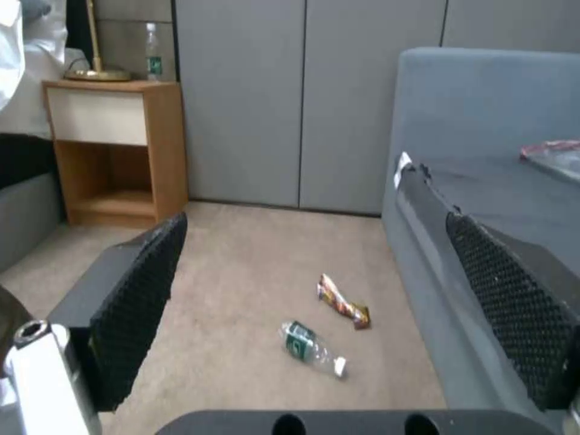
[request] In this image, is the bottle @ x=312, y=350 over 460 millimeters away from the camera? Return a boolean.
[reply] true
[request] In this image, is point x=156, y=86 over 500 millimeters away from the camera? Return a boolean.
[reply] true
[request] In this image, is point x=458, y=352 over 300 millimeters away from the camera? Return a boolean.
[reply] true
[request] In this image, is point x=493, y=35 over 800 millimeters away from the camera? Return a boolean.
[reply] true
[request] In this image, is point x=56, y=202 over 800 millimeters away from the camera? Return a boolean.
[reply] true
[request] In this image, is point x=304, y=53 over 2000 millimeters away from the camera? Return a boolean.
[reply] false
